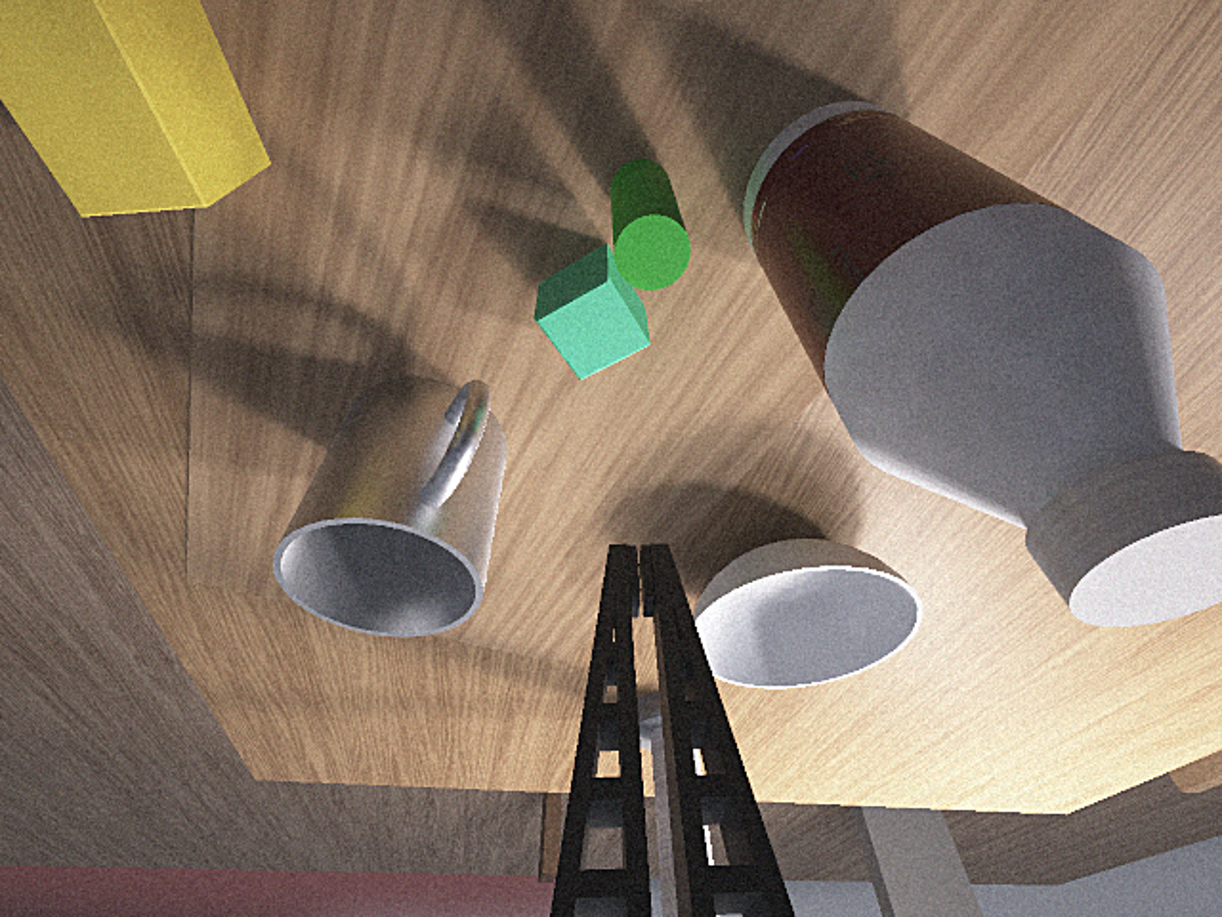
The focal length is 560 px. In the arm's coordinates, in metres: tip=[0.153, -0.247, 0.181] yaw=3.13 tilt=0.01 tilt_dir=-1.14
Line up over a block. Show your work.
Block: pixel (590, 314)
Spot straight below the gripper: (621, 326)
Offset right in the image ≈ -0.011 m
Offset up in the image ≈ 0.005 m
Image right, in the arm's axes = (cos(yaw), sin(yaw)) = (cos(3.13), sin(3.13)) = (-1.000, 0.012)
Image up, in the arm's axes = (-sin(yaw), cos(yaw)) = (-0.012, -1.000)
Move = offset right · image right + offset up · image up = -0.011 · (-1.000, 0.012) + 0.005 · (-0.012, -1.000) = (0.011, -0.005) m
Goal = tip + move = (0.153, -0.247) + (0.011, -0.005) = (0.164, -0.252) m
Length of the move = √(0.011² + (-0.005)²) = 0.012 m
Lined up to begin with (within 0.02 m)? 0.012 < 0.02, so yes
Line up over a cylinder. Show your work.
Cylinder: pixel (648, 226)
Spot straight below the gripper: (621, 326)
Offset right in the image ≈ 0.006 m
Offset up in the image ≈ 0.047 m
Image right, in the arm's axes = (cos(yaw), sin(yaw)) = (cos(3.13), sin(3.13)) = (-1.000, 0.012)
Image up, in the arm's axes = (-sin(yaw), cos(yaw)) = (-0.012, -1.000)
Move = offset right · image right + offset up · image up = 0.006 · (-1.000, 0.012) + 0.047 · (-0.012, -1.000) = (-0.007, -0.047) m
Goal = tip + move = (0.153, -0.247) + (-0.007, -0.047) = (0.146, -0.294) m
Length of the move = √((-0.007)² + (-0.047)²) = 0.048 m
Lined up to begin with (within 0.02 m)? 0.048 ≥ 0.02, so no
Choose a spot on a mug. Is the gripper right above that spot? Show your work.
Mug: pixel (394, 493)
Spot straight below the gripper: (621, 326)
Offset right in the image ≈ -0.088 m
Offset up in the image ≈ -0.048 m
Image right, in the arm's axes = (cos(yaw), sin(yaw)) = (cos(3.13), sin(3.13)) = (-1.000, 0.012)
Image up, in the arm's axes = (-sin(yaw), cos(yaw)) = (-0.012, -1.000)
Move = offset right · image right + offset up · image up = -0.088 · (-1.000, 0.012) + (-0.048) · (-0.012, -1.000) = (0.089, 0.047) m
Goal = tip + move = (0.153, -0.247) + (0.089, 0.047) = (0.242, -0.200) m
Length of the move = √(0.089² + 0.047²) = 0.101 m
Lined up (within 0.02 m)? 0.101 ≥ 0.02, so no
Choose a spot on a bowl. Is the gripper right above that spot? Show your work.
Bowl: pixel (804, 614)
Spot straight below the gripper: (621, 326)
Offset right in the image ≈ 0.139 m
Offset up in the image ≈ -0.248 m
Image right, in the arm's axes = (cos(yaw), sin(yaw)) = (cos(3.13), sin(3.13)) = (-1.000, 0.012)
Image up, in the arm's axes = (-sin(yaw), cos(yaw)) = (-0.012, -1.000)
Move = offset right · image right + offset up · image up = 0.139 · (-1.000, 0.012) + (-0.248) · (-0.012, -1.000) = (-0.136, 0.250) m
Goal = tip + move = (0.153, -0.247) + (-0.136, 0.250) = (0.017, 0.003) m
Length of the move = √((-0.136)² + 0.250²) = 0.285 m
Lined up (within 0.02 m)? 0.285 ≥ 0.02, so no
